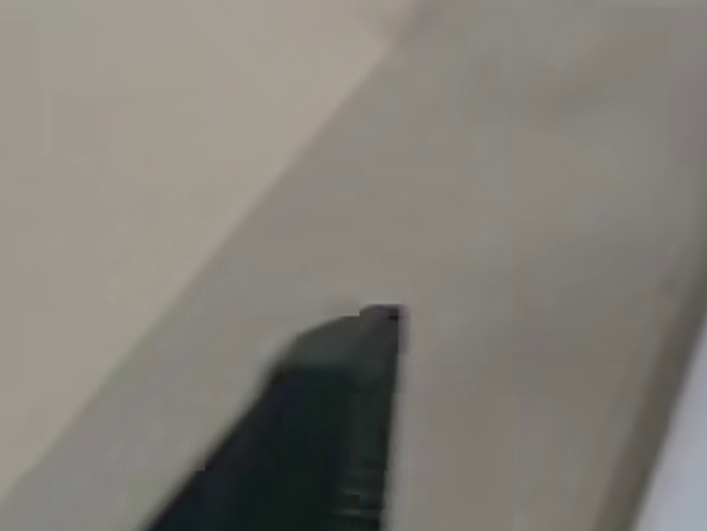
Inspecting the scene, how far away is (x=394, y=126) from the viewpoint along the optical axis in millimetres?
375

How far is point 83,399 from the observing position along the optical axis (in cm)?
28.6

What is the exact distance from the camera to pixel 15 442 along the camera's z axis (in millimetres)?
277

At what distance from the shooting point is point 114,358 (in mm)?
298
